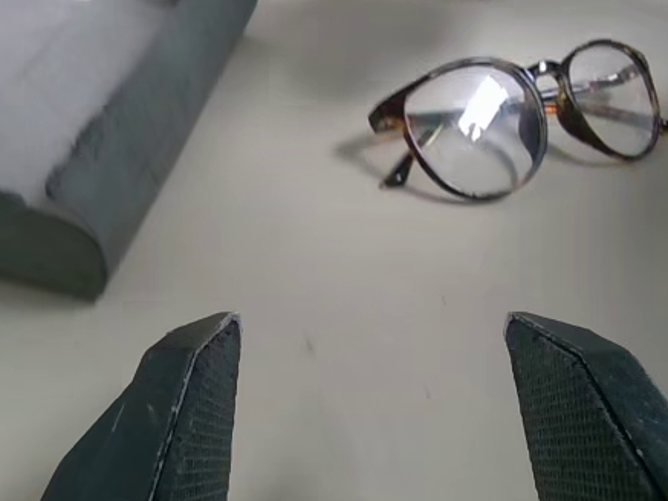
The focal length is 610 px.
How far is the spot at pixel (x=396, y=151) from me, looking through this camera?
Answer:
It's 21.6 cm away.
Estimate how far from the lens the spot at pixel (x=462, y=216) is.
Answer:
About 19.8 cm.
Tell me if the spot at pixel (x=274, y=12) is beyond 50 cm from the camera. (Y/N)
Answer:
N
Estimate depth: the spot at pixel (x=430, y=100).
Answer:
23.2 cm, roughly.
